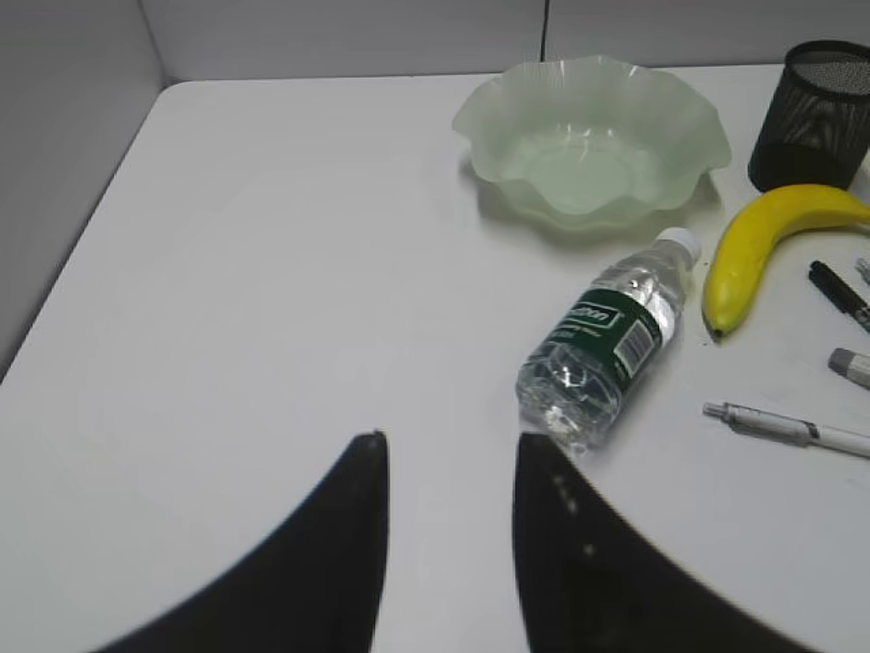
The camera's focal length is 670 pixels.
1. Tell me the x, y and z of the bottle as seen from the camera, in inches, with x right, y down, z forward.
(3.0, 1.7, 14.5)
